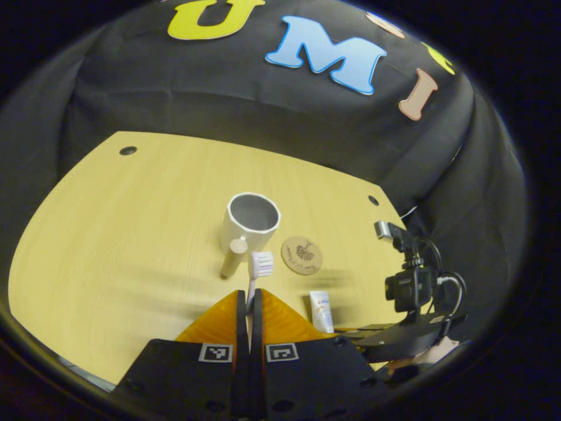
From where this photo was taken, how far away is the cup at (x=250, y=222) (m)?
0.355 m from the camera.
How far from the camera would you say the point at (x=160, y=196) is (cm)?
35.8 cm from the camera.
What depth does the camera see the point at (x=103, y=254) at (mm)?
Depth: 212 mm.
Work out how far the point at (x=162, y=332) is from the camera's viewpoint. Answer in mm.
Somewhere near 177 mm.
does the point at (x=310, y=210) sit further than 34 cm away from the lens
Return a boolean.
true
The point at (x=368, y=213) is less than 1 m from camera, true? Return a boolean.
true
